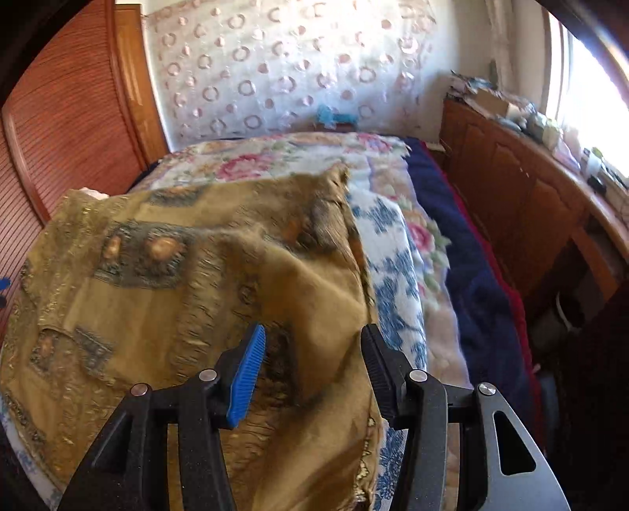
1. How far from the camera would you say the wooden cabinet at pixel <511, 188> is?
~83.8 centimeters.
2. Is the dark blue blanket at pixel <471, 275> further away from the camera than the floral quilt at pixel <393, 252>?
Yep.
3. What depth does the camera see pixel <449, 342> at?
~39.9 centimeters.
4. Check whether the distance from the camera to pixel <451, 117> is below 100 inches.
Yep.
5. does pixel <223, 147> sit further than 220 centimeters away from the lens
Nope.
